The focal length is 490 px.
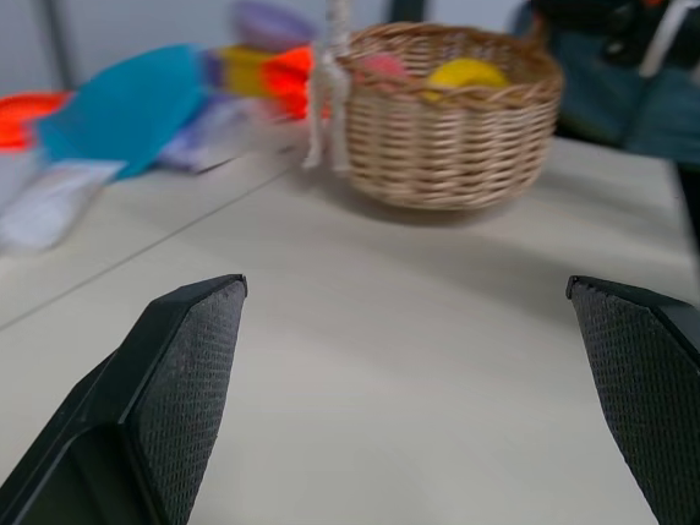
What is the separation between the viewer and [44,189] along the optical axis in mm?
374

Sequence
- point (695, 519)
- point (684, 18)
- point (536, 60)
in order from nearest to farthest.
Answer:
point (695, 519) < point (684, 18) < point (536, 60)

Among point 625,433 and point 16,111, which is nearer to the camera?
point 625,433

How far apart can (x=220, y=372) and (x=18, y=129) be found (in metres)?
0.545

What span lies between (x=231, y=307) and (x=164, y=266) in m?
0.257

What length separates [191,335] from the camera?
75mm

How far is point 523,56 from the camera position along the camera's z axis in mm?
429

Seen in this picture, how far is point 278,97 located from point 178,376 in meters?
0.590

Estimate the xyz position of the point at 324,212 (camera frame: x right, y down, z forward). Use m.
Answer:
(-0.020, -0.041, 0.398)

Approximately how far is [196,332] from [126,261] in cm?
28.8

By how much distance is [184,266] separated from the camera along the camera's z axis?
0.331m

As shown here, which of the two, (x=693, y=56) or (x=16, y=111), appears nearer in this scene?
(x=693, y=56)

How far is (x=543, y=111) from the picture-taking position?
1.174 feet

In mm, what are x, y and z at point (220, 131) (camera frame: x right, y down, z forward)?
(-125, -127, 470)

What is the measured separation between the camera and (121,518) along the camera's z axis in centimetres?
6.1

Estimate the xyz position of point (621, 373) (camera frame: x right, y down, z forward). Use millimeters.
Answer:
(47, 19, 82)

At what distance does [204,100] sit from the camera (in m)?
0.483

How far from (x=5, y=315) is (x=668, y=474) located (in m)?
0.324

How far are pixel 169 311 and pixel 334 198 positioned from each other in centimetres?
35.3

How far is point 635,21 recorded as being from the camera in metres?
0.357

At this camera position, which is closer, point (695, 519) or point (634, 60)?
point (695, 519)

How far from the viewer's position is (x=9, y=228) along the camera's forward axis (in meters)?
0.336

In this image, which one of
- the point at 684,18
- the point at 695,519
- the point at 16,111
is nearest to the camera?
the point at 695,519
